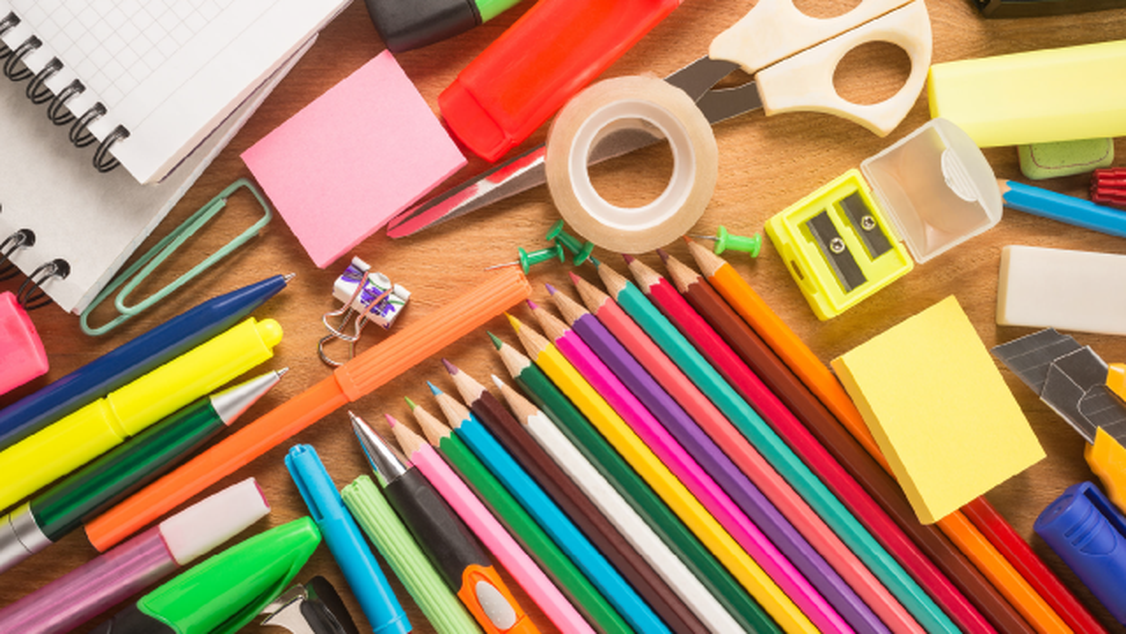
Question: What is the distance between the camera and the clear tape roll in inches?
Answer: 10.8 inches

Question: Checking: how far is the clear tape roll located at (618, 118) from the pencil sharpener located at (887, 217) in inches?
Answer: 3.2 inches

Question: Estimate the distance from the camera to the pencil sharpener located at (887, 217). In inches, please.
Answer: 10.9 inches

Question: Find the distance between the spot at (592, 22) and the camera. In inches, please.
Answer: 10.7 inches

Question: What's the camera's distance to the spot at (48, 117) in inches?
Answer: 10.8 inches

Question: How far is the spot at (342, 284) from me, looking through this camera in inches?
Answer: 10.9 inches

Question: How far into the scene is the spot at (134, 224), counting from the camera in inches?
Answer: 10.8 inches

